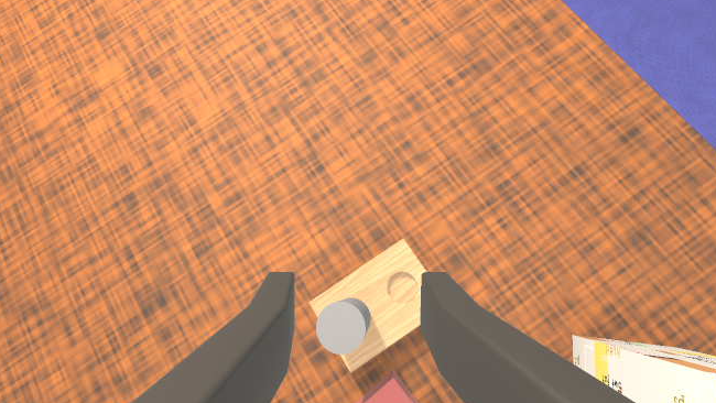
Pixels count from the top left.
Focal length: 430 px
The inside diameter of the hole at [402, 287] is 2.0 cm.
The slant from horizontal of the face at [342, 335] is 0°.
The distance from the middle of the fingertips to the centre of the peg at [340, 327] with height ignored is 2.1 cm.
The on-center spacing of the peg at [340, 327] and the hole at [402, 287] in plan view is 3.9 cm.
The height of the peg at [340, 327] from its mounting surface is 6.3 cm.
